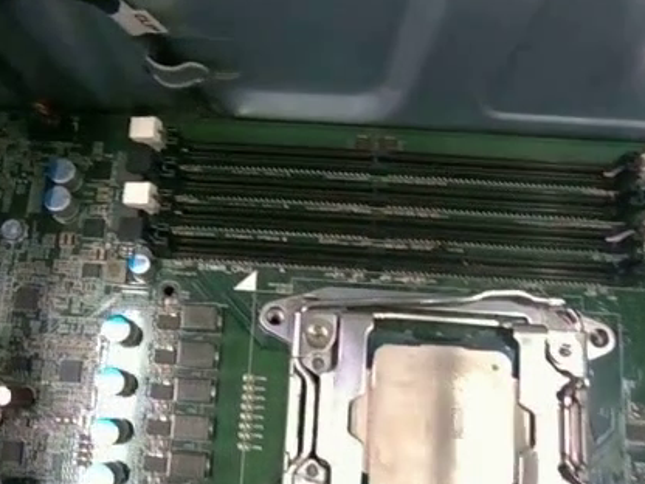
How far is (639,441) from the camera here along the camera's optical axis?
0.585 feet

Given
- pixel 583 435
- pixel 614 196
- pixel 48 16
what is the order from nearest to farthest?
pixel 48 16
pixel 583 435
pixel 614 196

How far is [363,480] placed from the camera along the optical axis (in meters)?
0.163

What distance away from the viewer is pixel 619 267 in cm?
18.7

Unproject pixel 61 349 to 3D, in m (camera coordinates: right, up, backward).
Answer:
(-0.077, -0.031, -0.172)

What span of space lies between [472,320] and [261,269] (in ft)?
0.205

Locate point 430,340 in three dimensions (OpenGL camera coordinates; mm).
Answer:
(30, -28, -177)

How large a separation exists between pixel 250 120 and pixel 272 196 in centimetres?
2.8

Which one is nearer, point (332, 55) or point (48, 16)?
point (48, 16)

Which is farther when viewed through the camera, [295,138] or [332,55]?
[295,138]

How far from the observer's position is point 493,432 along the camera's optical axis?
0.550 ft

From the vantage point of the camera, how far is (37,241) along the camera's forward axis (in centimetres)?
18.0

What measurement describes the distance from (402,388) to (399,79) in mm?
87

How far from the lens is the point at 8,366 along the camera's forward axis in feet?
0.554

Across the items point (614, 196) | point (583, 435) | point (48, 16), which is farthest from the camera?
point (614, 196)

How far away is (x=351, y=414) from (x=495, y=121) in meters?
0.100

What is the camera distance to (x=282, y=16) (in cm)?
15.8

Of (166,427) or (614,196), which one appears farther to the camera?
(614,196)

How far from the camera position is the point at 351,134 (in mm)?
197

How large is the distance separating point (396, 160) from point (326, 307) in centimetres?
5.1

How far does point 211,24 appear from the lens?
16.1 centimetres

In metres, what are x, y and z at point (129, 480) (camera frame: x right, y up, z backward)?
(-0.054, -0.067, -0.163)

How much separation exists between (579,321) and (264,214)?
9.5 cm
